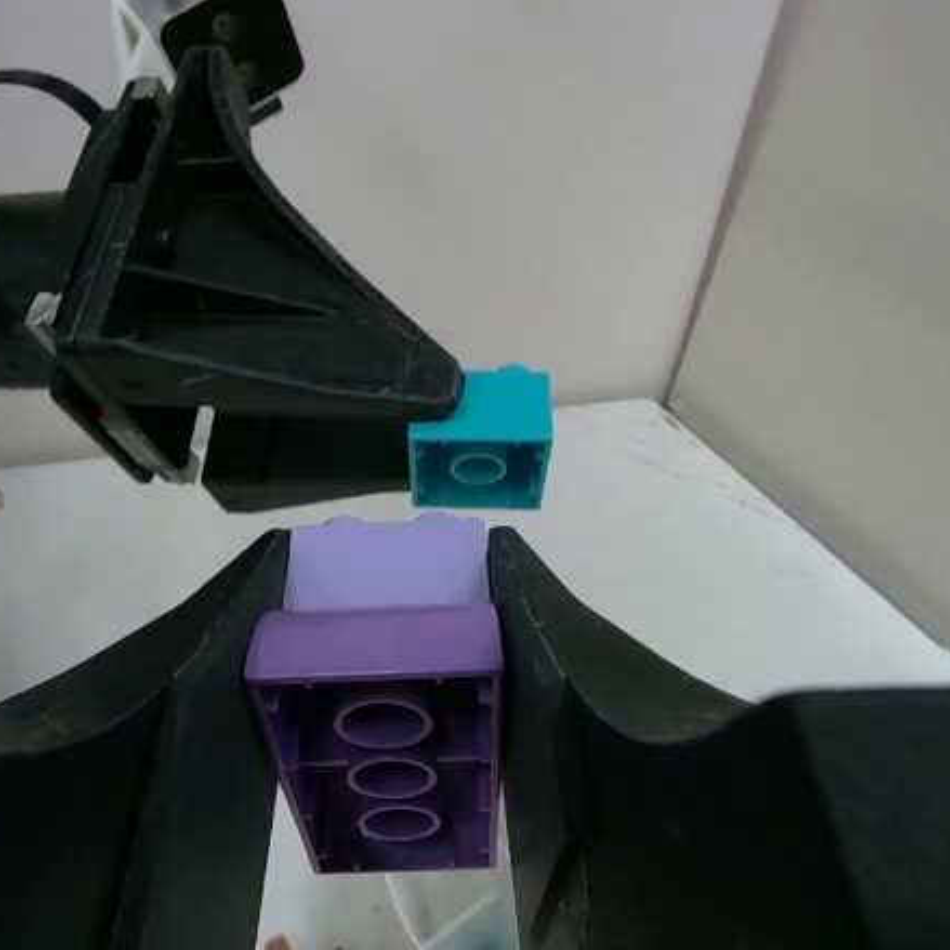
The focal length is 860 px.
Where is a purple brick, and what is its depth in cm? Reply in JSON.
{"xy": [373, 678], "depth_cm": 10.7}
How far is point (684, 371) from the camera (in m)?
0.954
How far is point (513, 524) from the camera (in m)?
0.735
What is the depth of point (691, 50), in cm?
77.2
